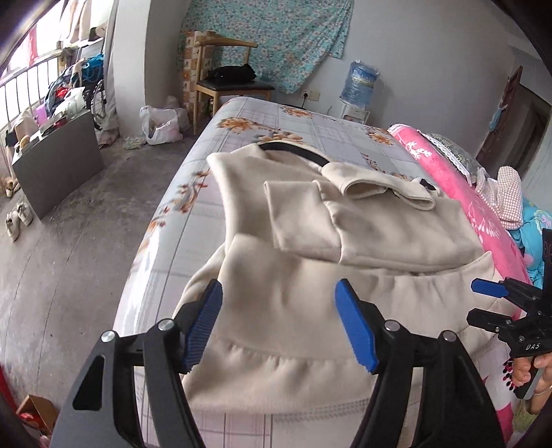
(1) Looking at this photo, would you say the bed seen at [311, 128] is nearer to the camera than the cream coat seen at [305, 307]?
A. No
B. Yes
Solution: A.
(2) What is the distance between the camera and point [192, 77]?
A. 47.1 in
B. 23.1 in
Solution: A.
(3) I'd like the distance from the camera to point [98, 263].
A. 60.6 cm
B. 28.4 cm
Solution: A.
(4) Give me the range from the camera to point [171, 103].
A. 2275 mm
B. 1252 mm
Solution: B.
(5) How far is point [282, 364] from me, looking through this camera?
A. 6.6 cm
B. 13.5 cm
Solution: B.
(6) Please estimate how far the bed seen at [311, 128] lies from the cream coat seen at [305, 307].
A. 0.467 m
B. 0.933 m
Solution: A.
